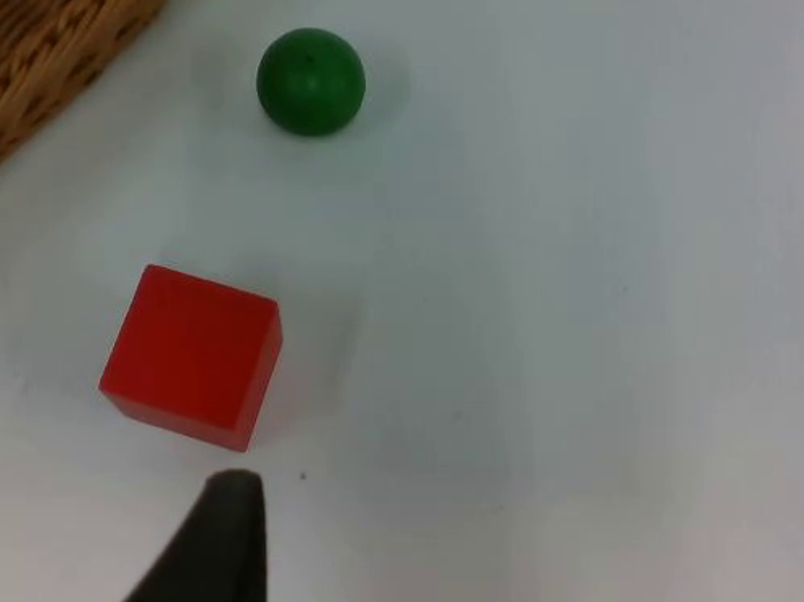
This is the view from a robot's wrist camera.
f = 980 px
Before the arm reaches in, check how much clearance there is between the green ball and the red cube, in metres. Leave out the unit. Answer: 0.08
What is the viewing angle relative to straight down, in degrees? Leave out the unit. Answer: 20
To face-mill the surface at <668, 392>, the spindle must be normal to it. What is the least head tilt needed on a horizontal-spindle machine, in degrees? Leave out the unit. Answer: 90
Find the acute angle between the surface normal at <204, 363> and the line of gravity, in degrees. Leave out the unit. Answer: 1
